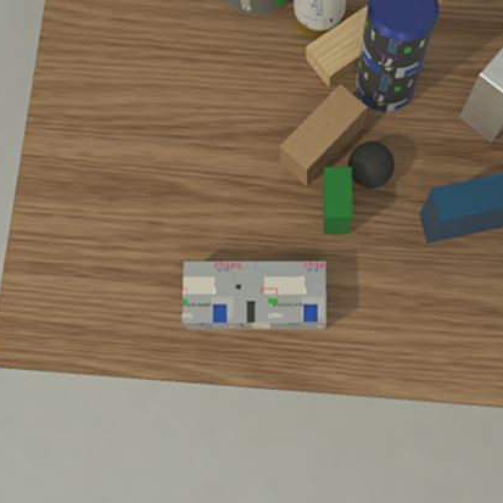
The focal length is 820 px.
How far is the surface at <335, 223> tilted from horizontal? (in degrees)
90

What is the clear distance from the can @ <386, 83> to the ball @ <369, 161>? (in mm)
37

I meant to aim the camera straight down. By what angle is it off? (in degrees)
14

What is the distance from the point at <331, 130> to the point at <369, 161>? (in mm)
40

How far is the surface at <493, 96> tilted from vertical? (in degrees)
0

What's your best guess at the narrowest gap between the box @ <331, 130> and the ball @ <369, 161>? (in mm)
12

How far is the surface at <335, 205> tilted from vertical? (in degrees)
90

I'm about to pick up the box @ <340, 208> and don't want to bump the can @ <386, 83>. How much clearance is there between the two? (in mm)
75

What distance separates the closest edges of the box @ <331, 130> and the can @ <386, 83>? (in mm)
15

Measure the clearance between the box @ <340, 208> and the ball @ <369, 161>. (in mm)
3

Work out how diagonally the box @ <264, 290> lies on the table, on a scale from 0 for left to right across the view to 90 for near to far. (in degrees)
1

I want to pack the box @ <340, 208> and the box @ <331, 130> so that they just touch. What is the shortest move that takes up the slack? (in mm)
11

